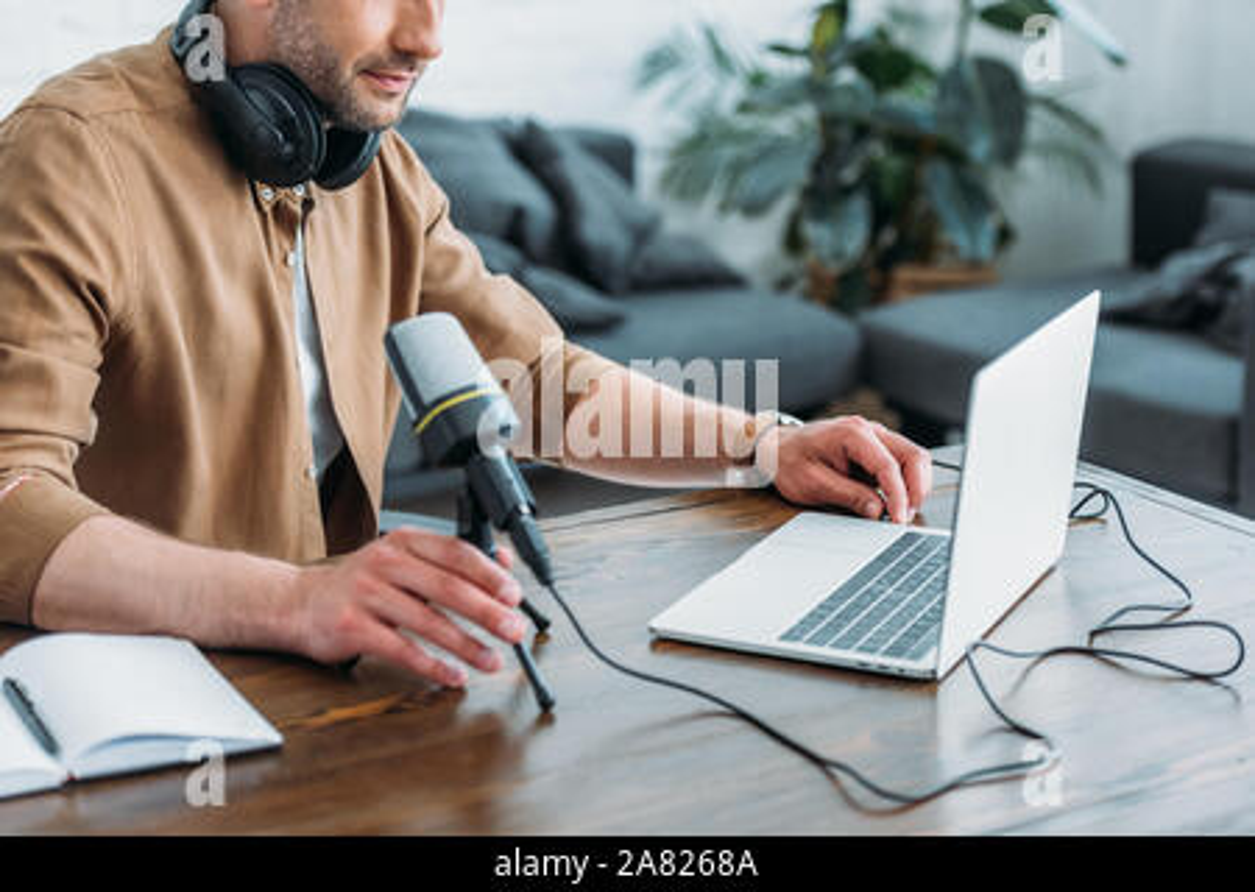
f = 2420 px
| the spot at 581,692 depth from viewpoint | 1.49 m |
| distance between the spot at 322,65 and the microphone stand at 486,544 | 0.52 m |
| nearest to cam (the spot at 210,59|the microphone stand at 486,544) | The microphone stand at 486,544 |
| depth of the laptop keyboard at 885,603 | 1.60 m |
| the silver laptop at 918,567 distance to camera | 1.67 m |
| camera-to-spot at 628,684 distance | 1.50 m |
